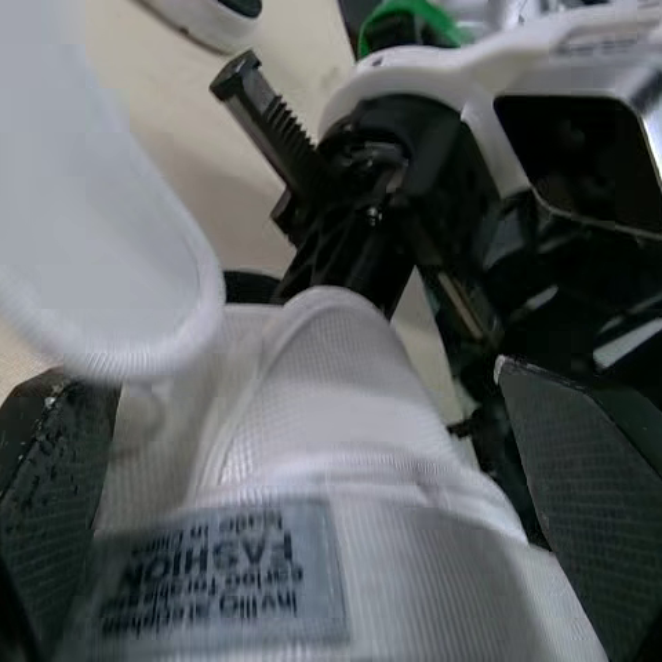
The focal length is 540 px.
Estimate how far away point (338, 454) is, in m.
0.090
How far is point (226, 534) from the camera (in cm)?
7.8
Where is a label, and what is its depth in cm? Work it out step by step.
Position in the image: (248, 575)
Edge pixels: (89, 589), (339, 569)
Size in the image = √((339 - 89)² + (589 - 569)²) = 251 px
Physical size ≈ 3.6 cm
Depth = focal length · physical size / size in the image = 540 · 3.6 / 251 = 7.7 cm
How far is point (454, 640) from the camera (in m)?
0.073
